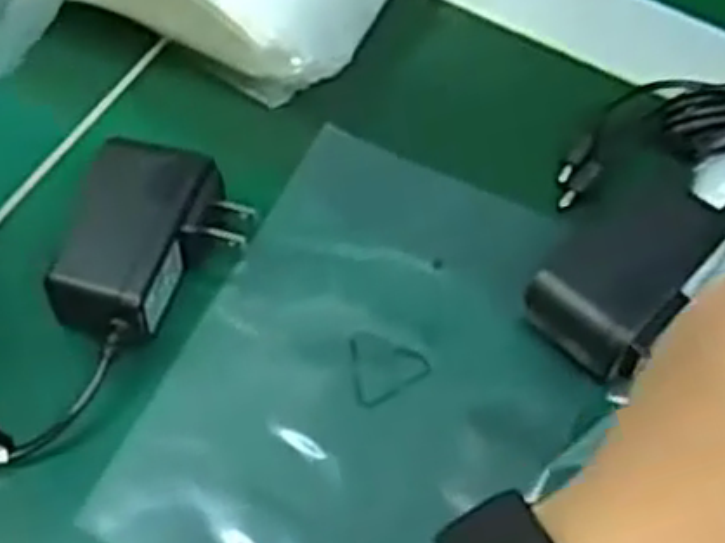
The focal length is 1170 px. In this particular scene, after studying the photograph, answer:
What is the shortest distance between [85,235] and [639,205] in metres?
0.20

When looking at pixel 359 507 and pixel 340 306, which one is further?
pixel 340 306

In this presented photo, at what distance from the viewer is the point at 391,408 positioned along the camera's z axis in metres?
0.41

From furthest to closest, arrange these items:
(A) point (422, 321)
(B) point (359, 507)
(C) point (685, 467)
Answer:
(A) point (422, 321) → (B) point (359, 507) → (C) point (685, 467)

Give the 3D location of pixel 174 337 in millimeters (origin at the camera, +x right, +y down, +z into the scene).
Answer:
(-66, 23, 411)

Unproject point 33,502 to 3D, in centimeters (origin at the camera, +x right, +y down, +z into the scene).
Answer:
(-10.6, 7.4, 37.5)

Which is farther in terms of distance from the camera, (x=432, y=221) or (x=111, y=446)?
(x=432, y=221)

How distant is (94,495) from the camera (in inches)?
14.85

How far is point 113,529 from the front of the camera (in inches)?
14.60

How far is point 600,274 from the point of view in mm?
429

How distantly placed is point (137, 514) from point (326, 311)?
0.10m

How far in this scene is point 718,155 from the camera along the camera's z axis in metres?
0.48

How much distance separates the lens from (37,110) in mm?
478

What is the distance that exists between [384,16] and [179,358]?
0.613 feet

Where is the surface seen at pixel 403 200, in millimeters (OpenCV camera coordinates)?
(16, -28, 455)

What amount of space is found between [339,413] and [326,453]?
0.02m

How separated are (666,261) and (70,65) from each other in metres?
0.25

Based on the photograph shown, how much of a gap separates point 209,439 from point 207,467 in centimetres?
1.0

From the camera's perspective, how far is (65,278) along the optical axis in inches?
15.52

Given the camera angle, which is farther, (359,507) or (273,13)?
(273,13)

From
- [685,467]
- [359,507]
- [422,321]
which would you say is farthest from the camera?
[422,321]

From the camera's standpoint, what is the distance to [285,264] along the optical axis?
0.43m

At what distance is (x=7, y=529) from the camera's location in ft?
1.22
